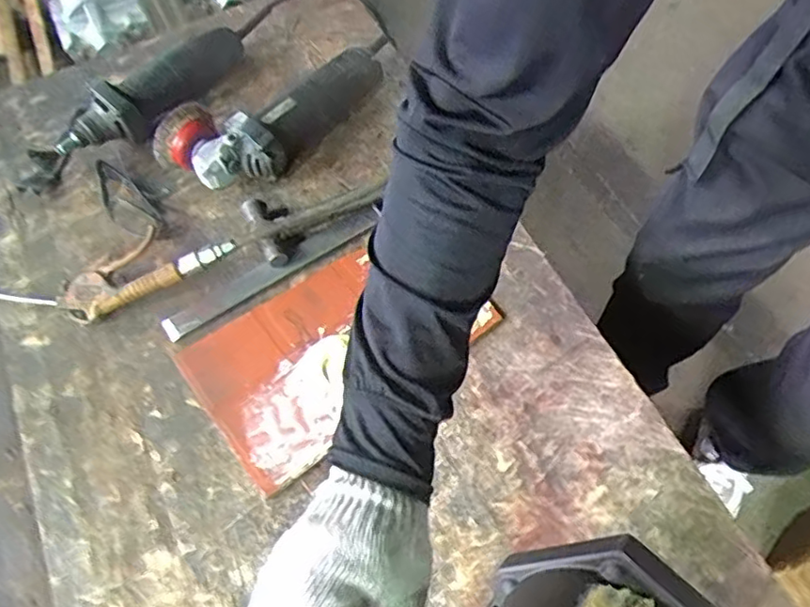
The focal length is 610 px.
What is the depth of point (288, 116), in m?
0.72
